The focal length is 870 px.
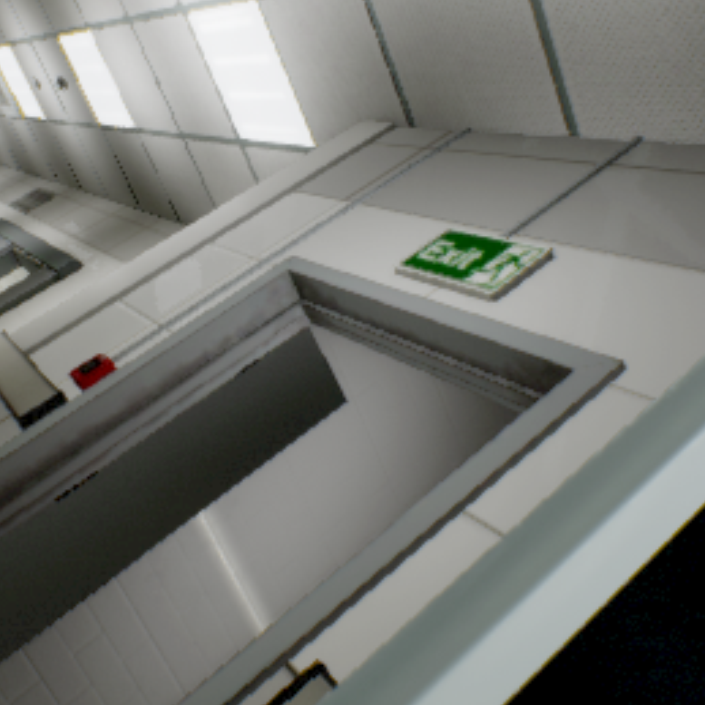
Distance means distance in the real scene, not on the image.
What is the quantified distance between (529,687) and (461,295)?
199cm

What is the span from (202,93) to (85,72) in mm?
2387

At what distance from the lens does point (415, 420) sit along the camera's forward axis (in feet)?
16.6

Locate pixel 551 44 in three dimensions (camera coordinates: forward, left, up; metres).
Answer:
(3.31, -0.75, 1.18)

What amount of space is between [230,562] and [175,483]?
1401mm

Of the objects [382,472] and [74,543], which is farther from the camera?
[382,472]

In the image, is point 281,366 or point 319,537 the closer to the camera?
point 281,366

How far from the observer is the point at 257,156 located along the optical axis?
5.85 meters

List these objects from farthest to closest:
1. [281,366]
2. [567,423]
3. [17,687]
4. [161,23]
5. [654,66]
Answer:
[161,23] → [17,687] → [281,366] → [654,66] → [567,423]

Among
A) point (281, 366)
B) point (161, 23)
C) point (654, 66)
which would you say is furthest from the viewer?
point (161, 23)

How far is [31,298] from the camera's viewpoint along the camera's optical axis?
7.79 m

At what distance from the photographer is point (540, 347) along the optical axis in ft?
7.89

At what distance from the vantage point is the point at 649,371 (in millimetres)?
2227

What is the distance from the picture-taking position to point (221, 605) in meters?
4.61

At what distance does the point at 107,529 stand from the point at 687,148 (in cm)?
243

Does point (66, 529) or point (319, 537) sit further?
point (319, 537)

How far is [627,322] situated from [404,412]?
8.69 ft

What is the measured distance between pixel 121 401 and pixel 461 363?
122 cm

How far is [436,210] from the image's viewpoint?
3.38m

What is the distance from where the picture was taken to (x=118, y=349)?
10.9ft

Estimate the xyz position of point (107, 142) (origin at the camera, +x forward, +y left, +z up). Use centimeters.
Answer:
(838, 249, 213)

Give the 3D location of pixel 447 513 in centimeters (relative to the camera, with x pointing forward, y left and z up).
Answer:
(203, -19, -33)

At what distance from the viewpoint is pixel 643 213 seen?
9.32 feet
